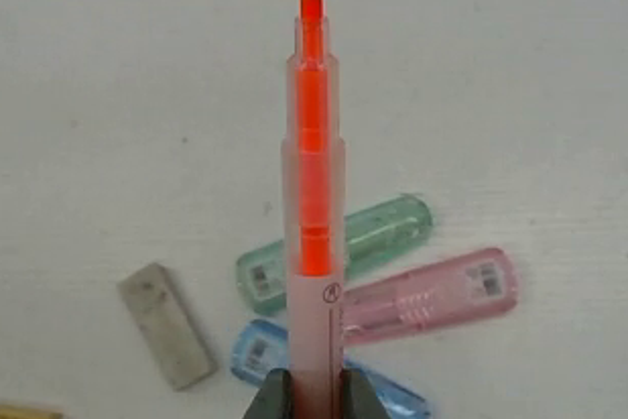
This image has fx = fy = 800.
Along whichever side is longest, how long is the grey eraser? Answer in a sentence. I make the grey eraser about 0.054m.
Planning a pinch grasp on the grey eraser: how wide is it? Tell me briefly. Close to 0.021m.
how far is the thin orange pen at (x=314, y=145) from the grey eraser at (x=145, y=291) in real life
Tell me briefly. Around 0.238m.
